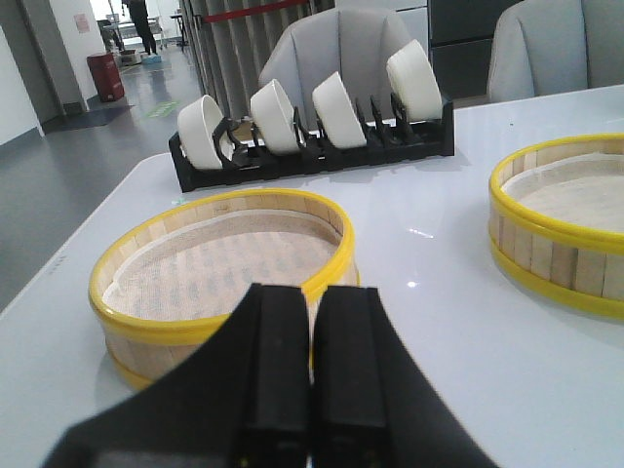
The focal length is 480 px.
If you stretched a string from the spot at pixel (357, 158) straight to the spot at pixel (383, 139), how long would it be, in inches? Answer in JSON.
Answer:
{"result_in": 2.1}
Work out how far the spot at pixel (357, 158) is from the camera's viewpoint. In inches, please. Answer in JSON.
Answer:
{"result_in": 27.1}
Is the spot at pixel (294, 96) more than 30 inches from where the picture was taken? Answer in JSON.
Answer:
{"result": true}
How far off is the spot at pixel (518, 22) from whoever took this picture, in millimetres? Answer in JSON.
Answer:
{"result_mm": 996}
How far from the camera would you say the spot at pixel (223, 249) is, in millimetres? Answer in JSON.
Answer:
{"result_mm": 476}
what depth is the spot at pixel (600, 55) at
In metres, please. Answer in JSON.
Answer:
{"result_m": 1.000}
